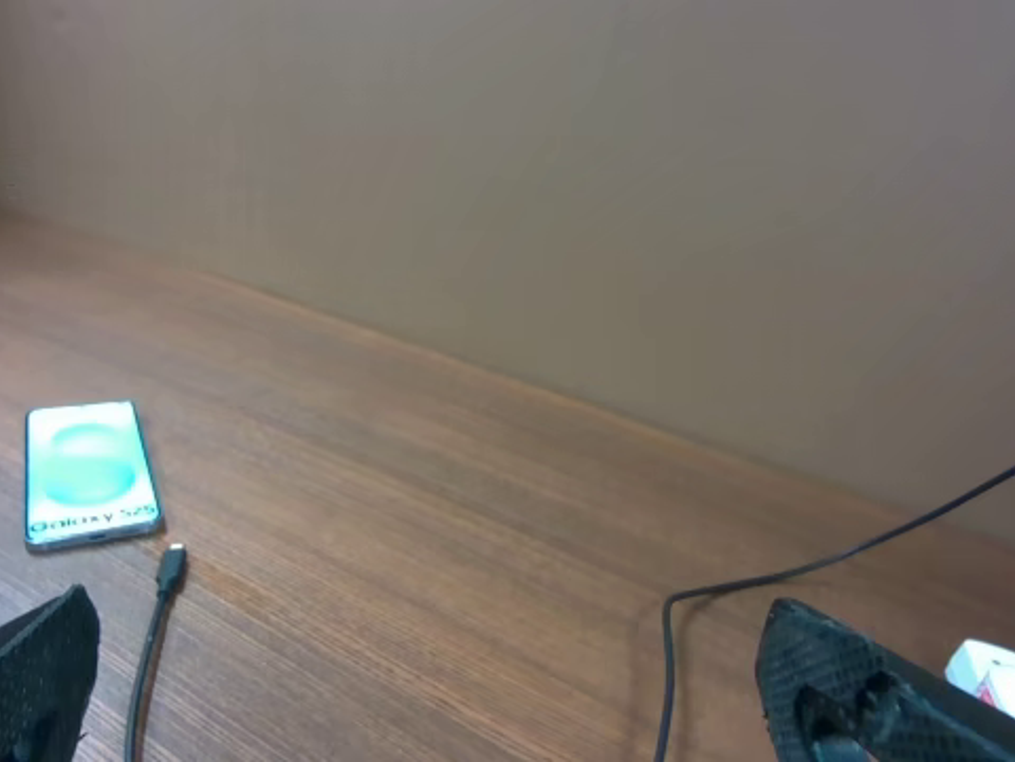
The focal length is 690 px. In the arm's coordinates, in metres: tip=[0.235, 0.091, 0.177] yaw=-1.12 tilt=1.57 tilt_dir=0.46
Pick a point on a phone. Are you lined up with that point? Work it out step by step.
Phone: at (89, 477)
Where the gripper would land if lowered vertically: below the image
Gap right in the image ≈ -0.178 m
Gap up in the image ≈ 0.274 m
Image right, in the arm's axes = (cos(yaw), sin(yaw)) = (cos(-1.12), sin(-1.12)) = (0.436, -0.900)
Image up, in the arm's axes = (-sin(yaw), cos(yaw)) = (0.900, 0.436)
Move = gap right × image right + gap up × image up = -0.178 × (0.436, -0.900) + 0.274 × (0.900, 0.436) = (0.169, 0.280) m
Goal = tip + move = (0.235, 0.091) + (0.169, 0.280) = (0.404, 0.371) m
Distance to move = √(0.169² + 0.280²) = 0.327 m
Lined up (within 0.02 m)? 0.327 ≥ 0.02, so no
